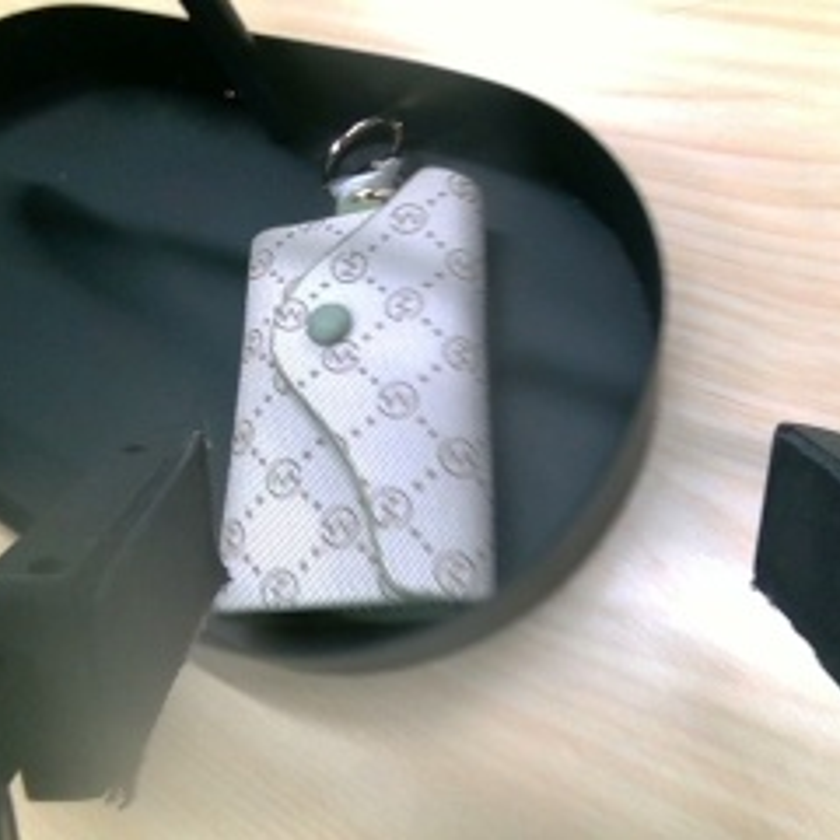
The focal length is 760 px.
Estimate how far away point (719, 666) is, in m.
0.151
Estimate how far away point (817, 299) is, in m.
0.177
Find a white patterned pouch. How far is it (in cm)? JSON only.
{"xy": [362, 446], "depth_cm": 16.2}
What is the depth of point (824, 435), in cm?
9.2
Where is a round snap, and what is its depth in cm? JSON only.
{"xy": [330, 323], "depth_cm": 17.2}
